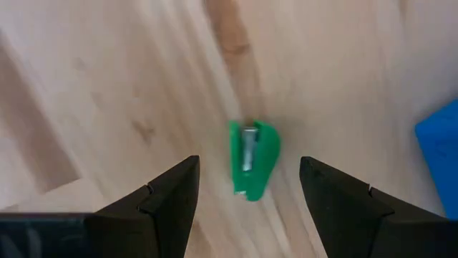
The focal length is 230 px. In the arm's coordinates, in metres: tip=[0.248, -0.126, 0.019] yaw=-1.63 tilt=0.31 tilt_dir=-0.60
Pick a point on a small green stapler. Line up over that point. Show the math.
Small green stapler: pixel (253, 159)
Spot straight below the gripper: (250, 170)
Error right in the image ≈ 0.002 m
Error up in the image ≈ 0.005 m
Image right, in the arm's axes = (cos(yaw), sin(yaw)) = (cos(-1.63), sin(-1.63)) = (-0.059, -0.998)
Image up, in the arm's axes = (-sin(yaw), cos(yaw)) = (0.998, -0.059)
Move = error right × image right + error up × image up = 0.002 × (-0.059, -0.998) + 0.005 × (0.998, -0.059) = (0.005, -0.002) m
Goal = tip + move = (0.248, -0.126) + (0.005, -0.002) = (0.253, -0.128) m
Distance to move = √(0.005² + (-0.002)²) = 0.005 m
Lined up before moving (within 0.02 m)? 0.005 < 0.02, so yes
